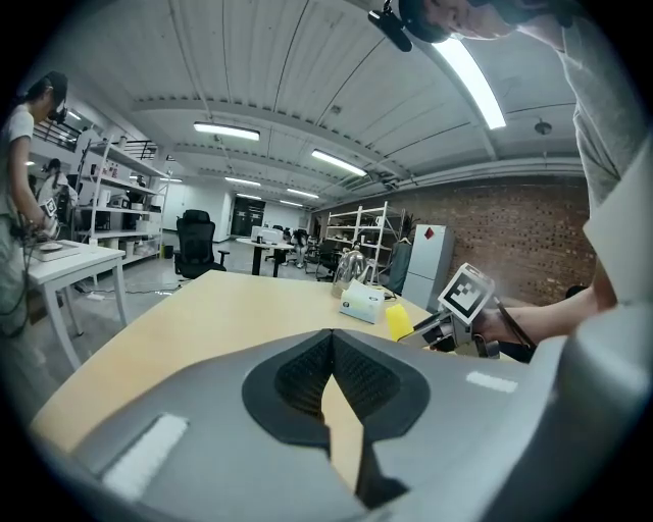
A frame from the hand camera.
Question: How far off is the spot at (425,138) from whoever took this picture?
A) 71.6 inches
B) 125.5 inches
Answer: A)

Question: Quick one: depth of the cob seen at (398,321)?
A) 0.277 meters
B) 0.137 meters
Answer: A)

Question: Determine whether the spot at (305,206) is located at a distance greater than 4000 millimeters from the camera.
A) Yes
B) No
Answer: A)

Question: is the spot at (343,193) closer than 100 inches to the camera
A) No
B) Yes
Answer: A)

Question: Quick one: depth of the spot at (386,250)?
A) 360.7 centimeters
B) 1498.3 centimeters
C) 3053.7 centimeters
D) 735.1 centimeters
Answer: A)

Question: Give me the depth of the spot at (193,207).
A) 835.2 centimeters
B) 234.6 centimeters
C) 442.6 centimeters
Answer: C)

